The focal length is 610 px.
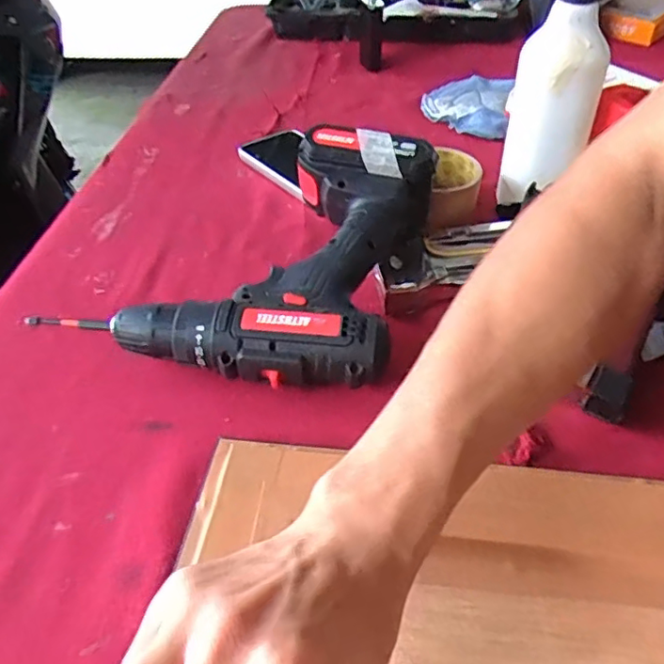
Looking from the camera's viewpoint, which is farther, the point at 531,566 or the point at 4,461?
the point at 4,461

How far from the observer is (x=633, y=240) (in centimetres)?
27.5

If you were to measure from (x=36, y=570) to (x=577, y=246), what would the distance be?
0.313 metres

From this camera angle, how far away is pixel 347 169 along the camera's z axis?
18.24 inches

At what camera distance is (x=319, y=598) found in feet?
0.674

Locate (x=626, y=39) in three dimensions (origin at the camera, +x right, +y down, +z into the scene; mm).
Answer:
(413, -409, 852)

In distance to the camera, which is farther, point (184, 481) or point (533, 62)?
point (533, 62)

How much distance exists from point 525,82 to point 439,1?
0.501 meters

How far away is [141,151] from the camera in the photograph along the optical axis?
2.179 ft

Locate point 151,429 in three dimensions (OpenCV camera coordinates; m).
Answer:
(-0.115, 0.062, 0.389)

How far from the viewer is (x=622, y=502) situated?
1.031 ft

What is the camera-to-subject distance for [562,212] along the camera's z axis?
10.96 inches

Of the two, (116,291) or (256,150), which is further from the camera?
(256,150)

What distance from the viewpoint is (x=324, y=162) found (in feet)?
1.535

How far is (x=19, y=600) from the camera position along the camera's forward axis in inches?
12.05

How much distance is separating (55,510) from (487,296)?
0.868ft

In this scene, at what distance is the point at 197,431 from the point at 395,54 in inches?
26.66

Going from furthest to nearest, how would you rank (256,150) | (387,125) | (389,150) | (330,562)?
(387,125) → (256,150) → (389,150) → (330,562)

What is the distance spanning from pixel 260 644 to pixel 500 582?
15.4 cm

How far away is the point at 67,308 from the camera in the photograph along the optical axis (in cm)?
47.5

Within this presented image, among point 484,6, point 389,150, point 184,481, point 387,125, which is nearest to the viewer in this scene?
point 184,481

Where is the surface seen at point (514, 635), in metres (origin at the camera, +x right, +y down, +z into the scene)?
(0.083, 0.138, 0.276)

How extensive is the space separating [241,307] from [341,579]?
8.64 inches
